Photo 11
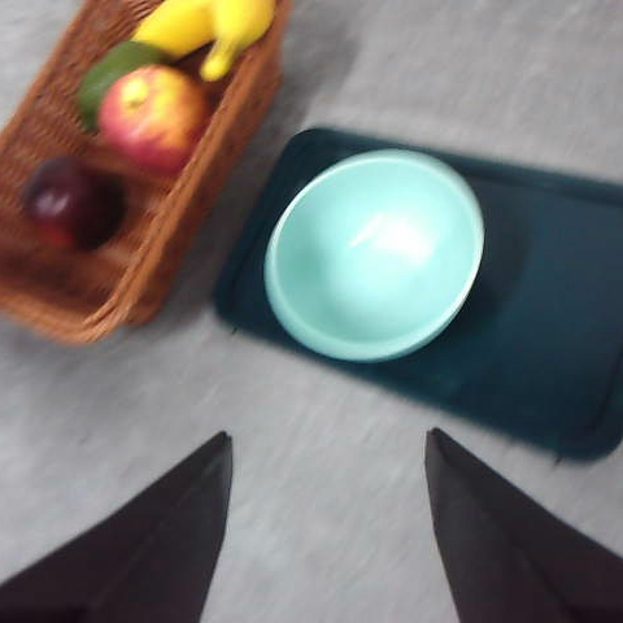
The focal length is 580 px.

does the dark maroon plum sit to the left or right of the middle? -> Left.
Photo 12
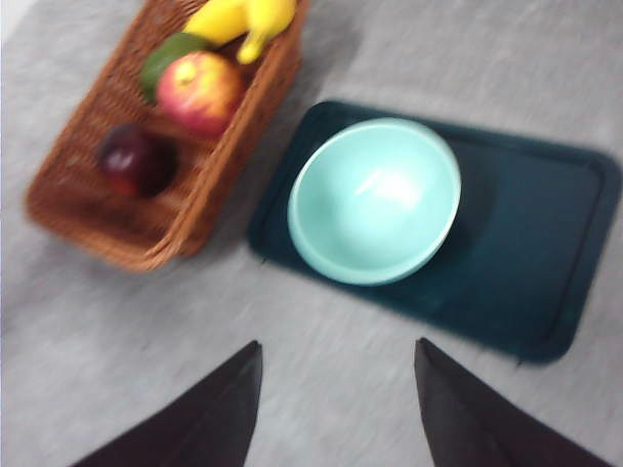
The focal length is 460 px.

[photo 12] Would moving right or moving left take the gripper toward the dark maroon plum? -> Left.
